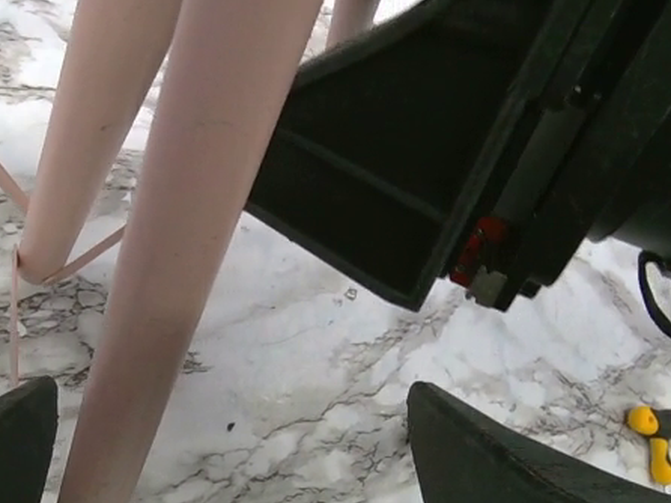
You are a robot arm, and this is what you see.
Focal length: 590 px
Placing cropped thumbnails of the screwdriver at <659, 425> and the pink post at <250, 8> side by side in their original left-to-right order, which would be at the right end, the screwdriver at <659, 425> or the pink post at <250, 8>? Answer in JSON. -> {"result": "the screwdriver"}
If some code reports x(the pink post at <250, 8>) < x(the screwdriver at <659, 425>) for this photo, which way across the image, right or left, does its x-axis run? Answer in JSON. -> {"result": "right"}
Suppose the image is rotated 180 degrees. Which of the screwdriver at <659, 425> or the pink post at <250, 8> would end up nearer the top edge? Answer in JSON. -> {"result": "the screwdriver"}
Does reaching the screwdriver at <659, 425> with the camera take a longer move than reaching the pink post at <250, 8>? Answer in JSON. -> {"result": "yes"}
